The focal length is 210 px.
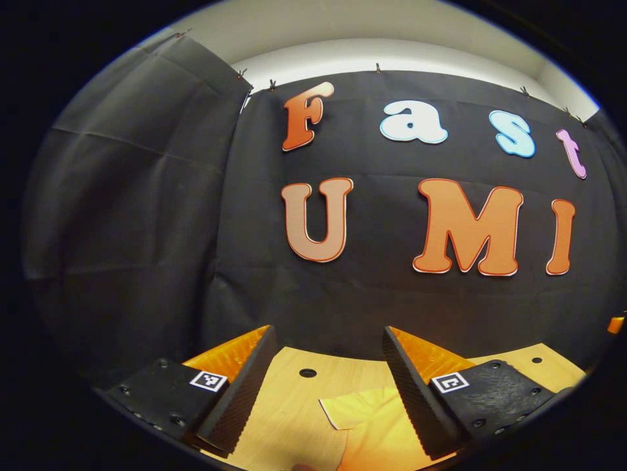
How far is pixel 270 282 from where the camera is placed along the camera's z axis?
0.75 metres

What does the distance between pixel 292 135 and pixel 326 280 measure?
678 millimetres

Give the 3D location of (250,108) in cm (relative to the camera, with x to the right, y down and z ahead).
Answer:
(-32.7, -70.2, 81.7)

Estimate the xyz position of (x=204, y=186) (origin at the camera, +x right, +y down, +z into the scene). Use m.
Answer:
(-0.424, -0.215, 0.710)

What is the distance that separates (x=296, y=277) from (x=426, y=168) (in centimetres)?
61.5

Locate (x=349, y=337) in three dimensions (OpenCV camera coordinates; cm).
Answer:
(12.1, 41.1, 64.8)

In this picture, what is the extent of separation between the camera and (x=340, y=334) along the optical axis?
662 mm

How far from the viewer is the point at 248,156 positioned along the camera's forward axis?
79.6 centimetres

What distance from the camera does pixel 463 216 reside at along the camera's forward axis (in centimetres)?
49.1

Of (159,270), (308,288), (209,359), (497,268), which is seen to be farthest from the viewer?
(308,288)

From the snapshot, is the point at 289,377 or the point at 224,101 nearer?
the point at 289,377

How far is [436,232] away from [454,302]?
10.49 inches

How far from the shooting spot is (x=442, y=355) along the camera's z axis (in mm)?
84

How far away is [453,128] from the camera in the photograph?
20.20 inches

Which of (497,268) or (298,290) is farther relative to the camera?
(298,290)

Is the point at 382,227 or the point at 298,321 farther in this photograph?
the point at 298,321

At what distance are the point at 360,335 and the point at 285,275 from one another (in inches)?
14.31

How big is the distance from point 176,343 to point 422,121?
1256mm

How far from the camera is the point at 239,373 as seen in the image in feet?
0.27

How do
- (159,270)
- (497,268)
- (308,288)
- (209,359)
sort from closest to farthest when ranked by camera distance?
(209,359), (497,268), (159,270), (308,288)

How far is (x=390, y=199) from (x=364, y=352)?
1.990ft

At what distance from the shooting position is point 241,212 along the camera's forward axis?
77.6 centimetres

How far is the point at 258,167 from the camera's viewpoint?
2.604ft
